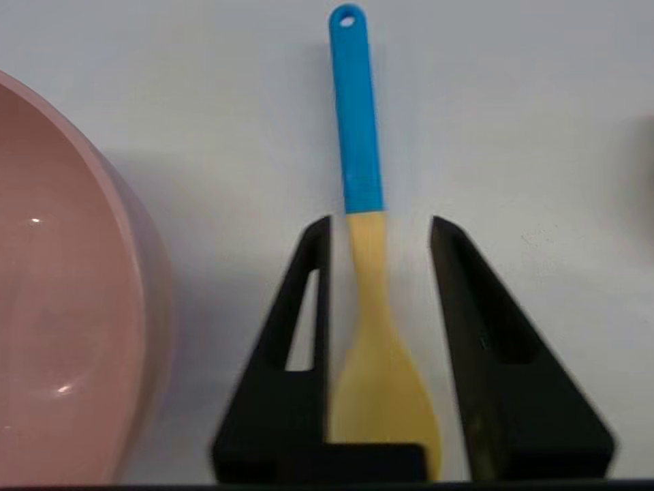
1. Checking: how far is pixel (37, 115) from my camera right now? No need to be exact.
Approximately 5 in
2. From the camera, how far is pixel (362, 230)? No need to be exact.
Approximately 6 in
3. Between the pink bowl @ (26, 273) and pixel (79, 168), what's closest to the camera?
Pixel (79, 168)
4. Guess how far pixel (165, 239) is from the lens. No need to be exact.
Approximately 7 in
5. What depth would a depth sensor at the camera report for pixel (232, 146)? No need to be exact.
Approximately 7 in
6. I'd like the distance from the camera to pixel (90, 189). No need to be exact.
Approximately 6 in
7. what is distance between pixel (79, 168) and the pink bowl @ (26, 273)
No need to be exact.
Approximately 2 in
